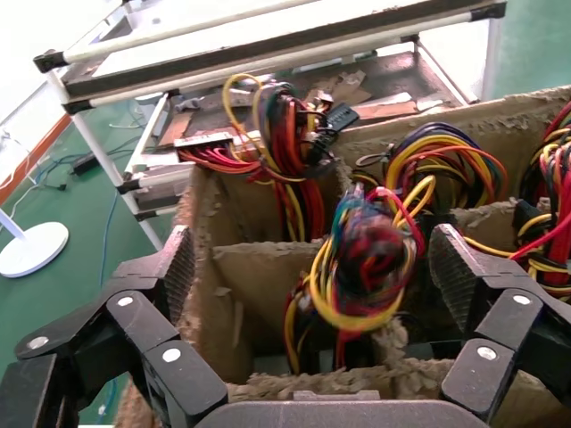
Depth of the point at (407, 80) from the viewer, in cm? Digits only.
141.0

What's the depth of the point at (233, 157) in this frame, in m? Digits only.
0.278

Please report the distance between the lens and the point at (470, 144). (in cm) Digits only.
22.6

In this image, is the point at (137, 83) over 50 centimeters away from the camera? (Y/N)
Y

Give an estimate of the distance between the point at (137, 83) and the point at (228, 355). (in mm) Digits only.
893

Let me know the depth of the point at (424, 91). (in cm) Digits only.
133.5

